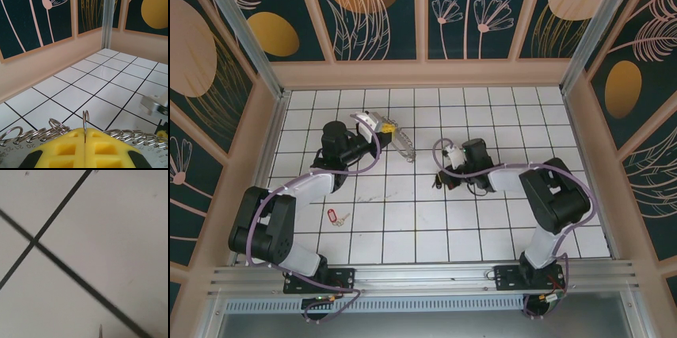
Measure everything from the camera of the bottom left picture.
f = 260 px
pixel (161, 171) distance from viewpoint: 13.4 centimeters
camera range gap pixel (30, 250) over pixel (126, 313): 3.7 centimeters
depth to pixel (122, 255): 12.7 centimeters
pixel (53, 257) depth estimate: 14.4 centimeters
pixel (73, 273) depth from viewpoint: 13.6 centimeters
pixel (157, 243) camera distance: 12.2 centimeters
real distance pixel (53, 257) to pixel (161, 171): 7.3 centimeters
